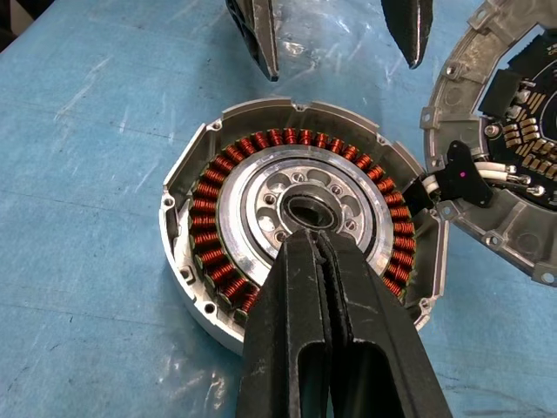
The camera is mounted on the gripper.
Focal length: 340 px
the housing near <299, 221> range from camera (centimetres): 12
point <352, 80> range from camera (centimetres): 20
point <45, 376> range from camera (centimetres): 10
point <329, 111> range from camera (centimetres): 13
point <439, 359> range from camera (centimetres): 13
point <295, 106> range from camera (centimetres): 13
